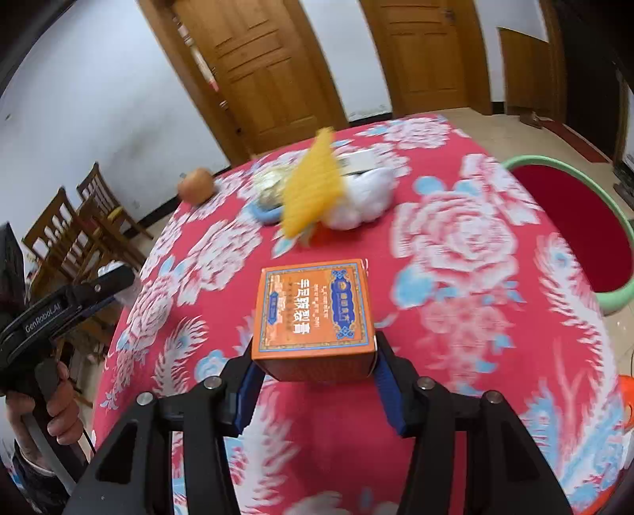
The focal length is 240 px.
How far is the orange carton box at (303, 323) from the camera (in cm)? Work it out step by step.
Actual span: about 4.5 cm
Opposite edges: (254, 327), (372, 318)
Span in pixels = sqrt((372 - 254)^2 + (327 - 318)^2) = 118 px
Depth = focal length * actual span / span in pixels = 240 * 4.5 / 118 = 9.2 cm
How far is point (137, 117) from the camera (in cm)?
119.8
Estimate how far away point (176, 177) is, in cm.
173.3
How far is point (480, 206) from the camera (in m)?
0.187
